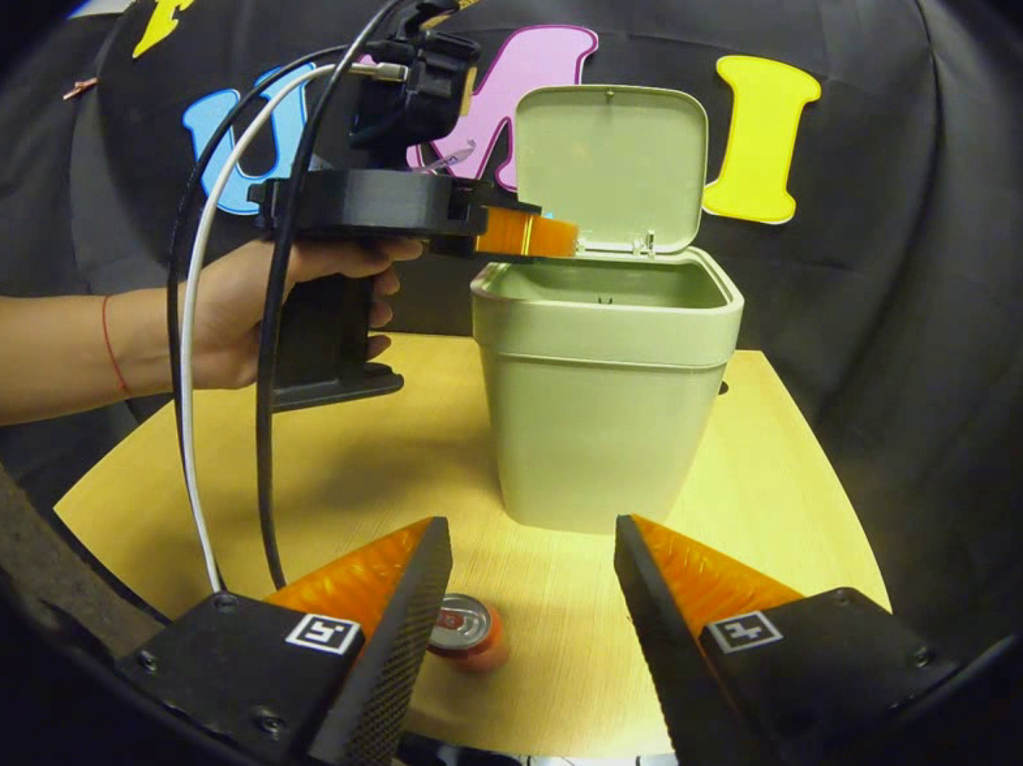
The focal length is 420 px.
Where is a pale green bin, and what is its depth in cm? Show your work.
Location: (602, 325)
Opposite edges: (472, 308), (742, 308)
Size in the image = 742 − 472 = 270 px
True size ≈ 17.8 cm
Depth = focal length × true size / size in the image = 420 × 17.8 / 270 = 27.7 cm
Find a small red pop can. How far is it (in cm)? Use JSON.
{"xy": [469, 637], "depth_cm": 18.3}
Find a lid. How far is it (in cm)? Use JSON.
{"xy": [609, 140], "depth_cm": 36.0}
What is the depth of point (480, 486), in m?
0.441
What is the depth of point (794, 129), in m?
0.435
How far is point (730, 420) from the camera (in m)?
0.528
